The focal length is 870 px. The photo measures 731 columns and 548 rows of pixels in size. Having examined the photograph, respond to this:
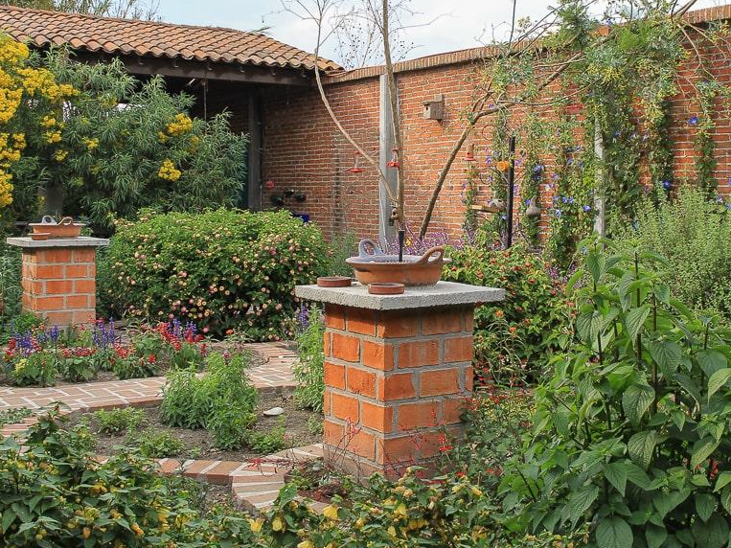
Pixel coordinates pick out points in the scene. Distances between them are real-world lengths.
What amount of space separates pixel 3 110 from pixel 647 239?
7.14m

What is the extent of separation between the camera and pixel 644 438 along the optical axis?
2371 mm

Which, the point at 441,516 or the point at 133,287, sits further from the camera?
the point at 133,287

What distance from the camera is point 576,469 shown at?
2.48 meters

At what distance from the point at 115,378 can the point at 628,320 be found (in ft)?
14.2

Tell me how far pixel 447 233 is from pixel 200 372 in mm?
5204

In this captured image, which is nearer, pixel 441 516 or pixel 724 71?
pixel 441 516

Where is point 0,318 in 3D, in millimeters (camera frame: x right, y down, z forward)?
(-2998, 366, 7097)

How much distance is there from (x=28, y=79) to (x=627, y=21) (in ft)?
22.1

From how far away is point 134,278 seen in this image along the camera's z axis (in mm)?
8389

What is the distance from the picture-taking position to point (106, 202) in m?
10.8

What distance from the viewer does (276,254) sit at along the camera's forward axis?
820cm

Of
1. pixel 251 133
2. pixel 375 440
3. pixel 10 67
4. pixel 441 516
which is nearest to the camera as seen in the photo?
pixel 441 516

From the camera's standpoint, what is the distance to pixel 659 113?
298 inches

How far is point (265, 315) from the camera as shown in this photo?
830 cm

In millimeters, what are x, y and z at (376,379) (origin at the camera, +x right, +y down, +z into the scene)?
(43, 407, 3376)

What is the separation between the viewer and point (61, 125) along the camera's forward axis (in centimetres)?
1063

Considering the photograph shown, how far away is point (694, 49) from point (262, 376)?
490 cm

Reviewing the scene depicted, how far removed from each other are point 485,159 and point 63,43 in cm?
572

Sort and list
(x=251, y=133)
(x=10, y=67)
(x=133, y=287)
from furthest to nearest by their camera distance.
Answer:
(x=251, y=133), (x=10, y=67), (x=133, y=287)

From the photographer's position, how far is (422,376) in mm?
3460

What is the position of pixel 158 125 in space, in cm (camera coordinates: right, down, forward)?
(-267, -193, 1118)

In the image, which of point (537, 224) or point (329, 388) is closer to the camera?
point (329, 388)
